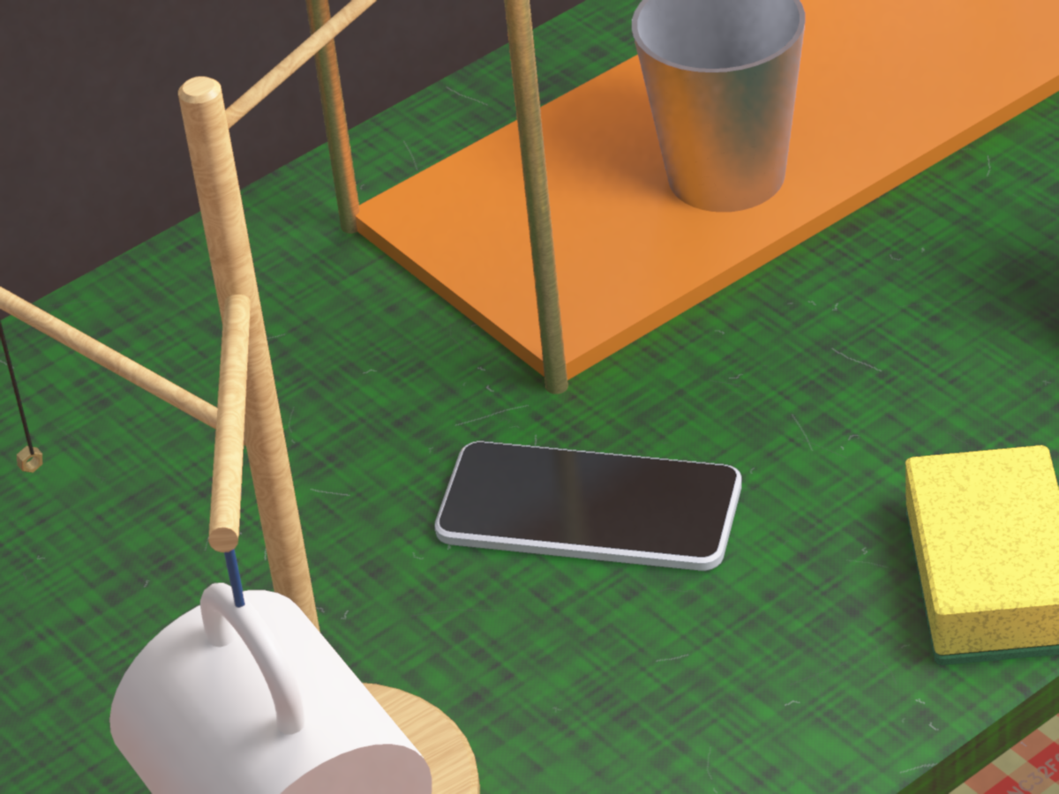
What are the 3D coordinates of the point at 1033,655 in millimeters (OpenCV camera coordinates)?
(230, 118, 1461)

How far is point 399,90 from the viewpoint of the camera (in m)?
2.327

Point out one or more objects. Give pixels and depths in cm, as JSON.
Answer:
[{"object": "nut", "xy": [33, 463], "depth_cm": 136.6}, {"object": "mug", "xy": [256, 708], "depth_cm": 112.0}]

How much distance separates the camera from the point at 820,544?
152.9 centimetres

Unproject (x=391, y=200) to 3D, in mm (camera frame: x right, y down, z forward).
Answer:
(-75, -107, 1737)

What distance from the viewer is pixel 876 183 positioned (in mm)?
1715

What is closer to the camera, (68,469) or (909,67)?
(68,469)

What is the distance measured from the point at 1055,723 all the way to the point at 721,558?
1143mm

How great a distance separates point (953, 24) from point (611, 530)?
440 mm

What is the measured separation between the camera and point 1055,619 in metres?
1.447

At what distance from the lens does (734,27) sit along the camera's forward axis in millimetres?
1708

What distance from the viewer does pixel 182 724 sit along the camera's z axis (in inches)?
44.49

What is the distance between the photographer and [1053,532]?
1.471 meters

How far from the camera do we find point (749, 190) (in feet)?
5.562

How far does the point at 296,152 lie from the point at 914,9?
0.604m

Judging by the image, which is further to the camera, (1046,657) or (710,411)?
(710,411)

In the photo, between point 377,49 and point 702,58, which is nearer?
point 702,58

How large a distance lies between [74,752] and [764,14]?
544 mm
